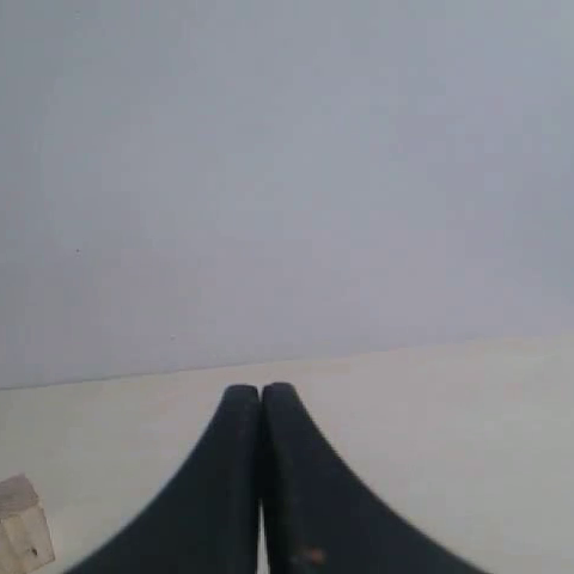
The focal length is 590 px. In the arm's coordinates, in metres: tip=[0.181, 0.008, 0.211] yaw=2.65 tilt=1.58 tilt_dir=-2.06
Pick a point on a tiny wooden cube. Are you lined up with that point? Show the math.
Tiny wooden cube: at (6, 523)
Where the gripper would land if lowered vertically: below the picture
Gap right in the picture: about -0.191 m
Gap up in the picture: about 0.228 m
Picture right, in the arm's axes = (cos(yaw), sin(yaw)) = (cos(2.65), sin(2.65)) = (-0.882, 0.472)
Picture up, in the arm's axes = (-sin(yaw), cos(yaw)) = (-0.472, -0.882)
Move = gap right * picture right + gap up * picture up = -0.191 * (-0.882, 0.472) + 0.228 * (-0.472, -0.882) = (0.061, -0.291) m
Goal = tip + move = (0.181, 0.008) + (0.061, -0.291) = (0.242, -0.283) m
Length of the move = sqrt(0.061^2 + (-0.291)^2) = 0.297 m
Lined up (within 0.02 m)? 0.297 >= 0.02, so no
